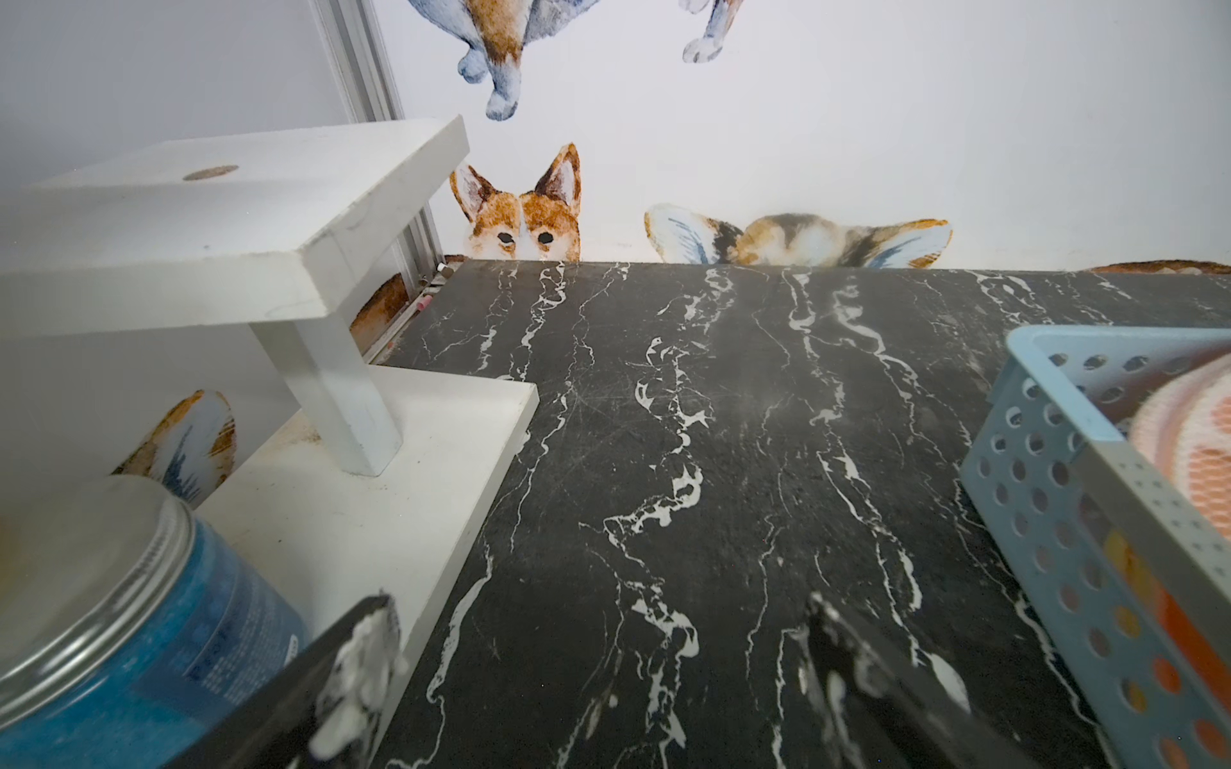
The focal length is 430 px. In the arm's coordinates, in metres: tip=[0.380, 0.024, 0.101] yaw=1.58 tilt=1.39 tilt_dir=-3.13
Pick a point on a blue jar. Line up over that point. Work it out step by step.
Blue jar: at (134, 612)
Spot straight below the gripper: (615, 756)
Offset right in the picture ≈ -0.117 m
Offset up in the picture ≈ 0.006 m
Picture right, in the arm's axes = (cos(yaw), sin(yaw)) = (cos(1.58), sin(1.58)) = (-0.009, 1.000)
Picture up, in the arm's axes = (-sin(yaw), cos(yaw)) = (-1.000, -0.009)
Move = offset right × picture right + offset up × picture up = -0.117 × (-0.009, 1.000) + 0.006 × (-1.000, -0.009) = (-0.005, -0.117) m
New position = tip + move = (0.380, 0.024) + (-0.005, -0.117) = (0.375, -0.093) m
Distance to move = √((-0.005)² + (-0.117)²) = 0.117 m
Already lined up (within 0.02 m)? 0.117 ≥ 0.02, so no
